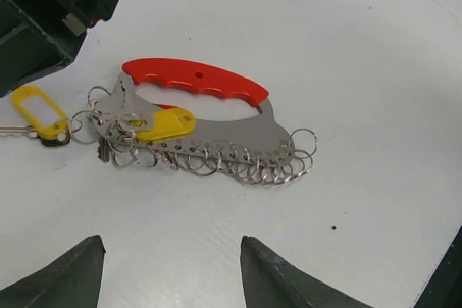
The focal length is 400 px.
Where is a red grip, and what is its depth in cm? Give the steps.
Pixel: (196, 78)
Endpoints: (124, 65), (268, 92)
Size in pixels = √((268 - 124)² + (92 - 65)²) = 147 px
Physical size ≈ 11.6 cm
Depth = focal length × physical size / size in pixels = 400 × 11.6 / 147 = 31.6 cm
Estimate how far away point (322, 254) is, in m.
0.268
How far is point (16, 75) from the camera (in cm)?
21.0
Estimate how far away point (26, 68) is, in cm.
20.5
